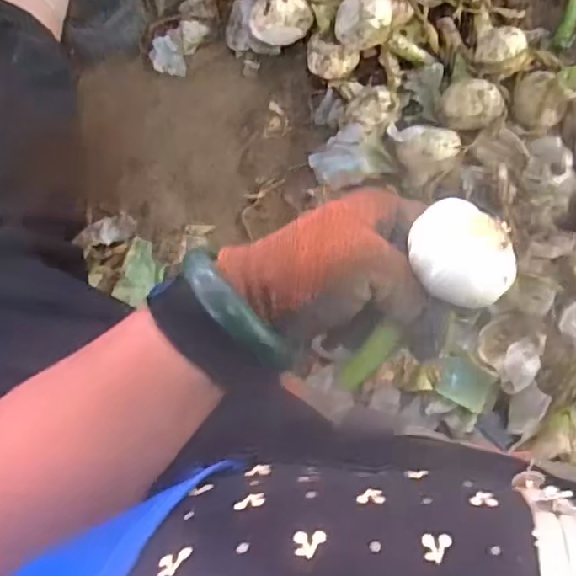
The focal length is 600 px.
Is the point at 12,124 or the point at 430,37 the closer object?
the point at 12,124

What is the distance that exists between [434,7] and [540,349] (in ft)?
1.076

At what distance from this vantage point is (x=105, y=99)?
0.583m

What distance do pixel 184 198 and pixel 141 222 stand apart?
0.160 ft

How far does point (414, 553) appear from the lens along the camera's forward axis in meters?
0.167

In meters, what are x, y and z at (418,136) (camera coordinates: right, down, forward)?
(0.114, -0.132, 0.516)

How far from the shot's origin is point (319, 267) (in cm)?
25.1

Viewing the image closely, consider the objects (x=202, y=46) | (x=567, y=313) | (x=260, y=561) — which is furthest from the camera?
(x=202, y=46)

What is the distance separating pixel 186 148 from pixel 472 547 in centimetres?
48.9

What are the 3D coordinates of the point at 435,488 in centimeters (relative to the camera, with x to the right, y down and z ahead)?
(4.9, 6.7, 19.8)

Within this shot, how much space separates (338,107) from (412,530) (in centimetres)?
45.9

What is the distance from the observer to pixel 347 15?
49.8 cm

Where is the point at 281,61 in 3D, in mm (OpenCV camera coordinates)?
(-6, -217, 573)

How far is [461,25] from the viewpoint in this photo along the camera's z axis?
1.801 ft

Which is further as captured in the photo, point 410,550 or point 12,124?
point 12,124

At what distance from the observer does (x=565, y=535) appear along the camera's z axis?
0.565ft

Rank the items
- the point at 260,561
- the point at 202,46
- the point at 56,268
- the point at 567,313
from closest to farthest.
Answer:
the point at 260,561, the point at 56,268, the point at 567,313, the point at 202,46

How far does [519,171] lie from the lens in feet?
1.752

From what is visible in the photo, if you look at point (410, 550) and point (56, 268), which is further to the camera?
point (56, 268)

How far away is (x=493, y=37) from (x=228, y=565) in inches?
19.59

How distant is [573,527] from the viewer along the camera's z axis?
0.175 m

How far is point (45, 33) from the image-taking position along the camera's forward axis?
0.452 m

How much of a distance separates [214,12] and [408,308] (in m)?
0.425
